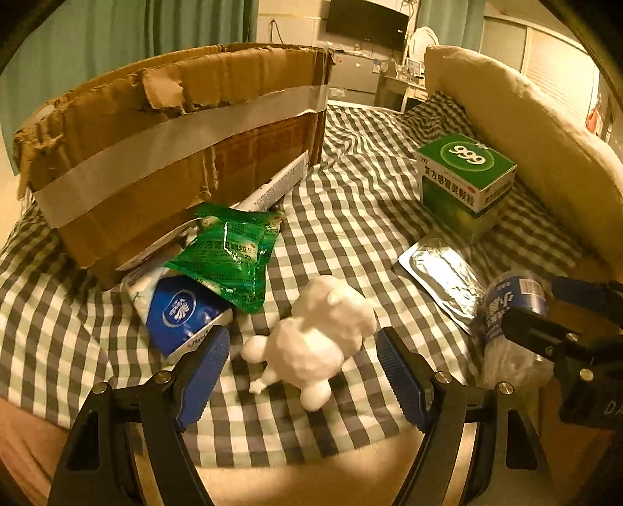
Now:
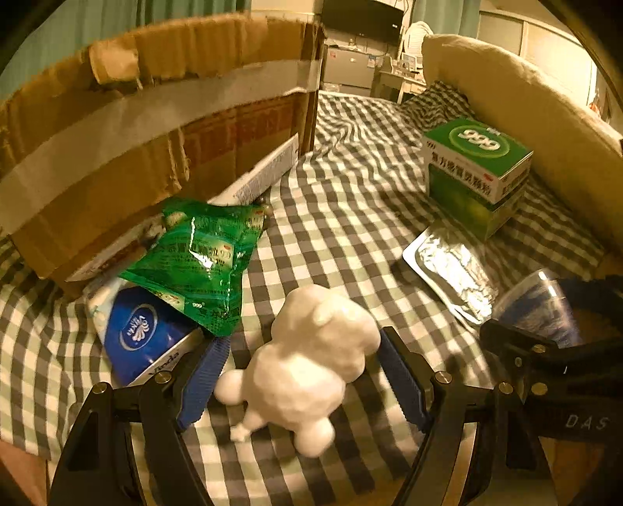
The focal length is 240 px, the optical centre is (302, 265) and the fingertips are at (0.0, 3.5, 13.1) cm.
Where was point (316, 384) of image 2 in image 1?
[323, 350]
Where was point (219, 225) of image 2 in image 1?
[245, 227]
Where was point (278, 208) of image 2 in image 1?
[291, 214]
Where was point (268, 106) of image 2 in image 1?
[283, 126]
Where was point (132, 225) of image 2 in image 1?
[173, 225]
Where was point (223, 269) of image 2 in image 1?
[250, 263]
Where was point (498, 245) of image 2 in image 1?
[484, 247]
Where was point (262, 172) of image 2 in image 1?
[278, 183]
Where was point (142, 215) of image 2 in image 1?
[177, 217]
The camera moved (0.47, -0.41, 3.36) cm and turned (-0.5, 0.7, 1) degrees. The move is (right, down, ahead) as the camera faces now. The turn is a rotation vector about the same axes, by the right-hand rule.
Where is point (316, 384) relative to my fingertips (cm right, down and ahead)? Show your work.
Match in image 1: (323, 350)
Lens distortion: too large to triangulate
Depth ≈ 8.2 cm
Right of the camera ≈ 0.5 cm
Down from the camera ≈ 4.4 cm
From the fingertips = (right, down, depth) - fingertips = (0.5, 4.4, 8.2) - (0.0, 3.5, 13.1) = (0.5, 0.9, -4.9) cm
Between the fingers? maybe
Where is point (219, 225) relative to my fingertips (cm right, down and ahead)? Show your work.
Match in image 1: (245, 227)
Lens distortion: too large to triangulate
Depth ≈ 12.6 cm
Right of the camera ≈ -4.6 cm
Down from the camera ≈ -2.2 cm
From the fingertips = (right, down, depth) - fingertips = (-4.6, -2.2, 12.6) - (0.0, 3.5, 13.1) = (-4.6, -5.7, -0.5) cm
Between the fingers? no
